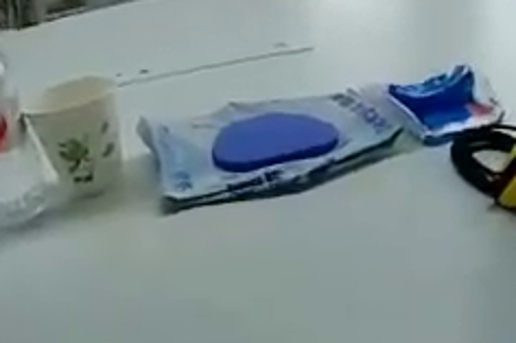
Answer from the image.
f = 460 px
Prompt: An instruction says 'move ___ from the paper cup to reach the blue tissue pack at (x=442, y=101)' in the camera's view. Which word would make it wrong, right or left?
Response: Left

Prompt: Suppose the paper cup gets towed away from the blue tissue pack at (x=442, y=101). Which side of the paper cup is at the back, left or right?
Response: Right

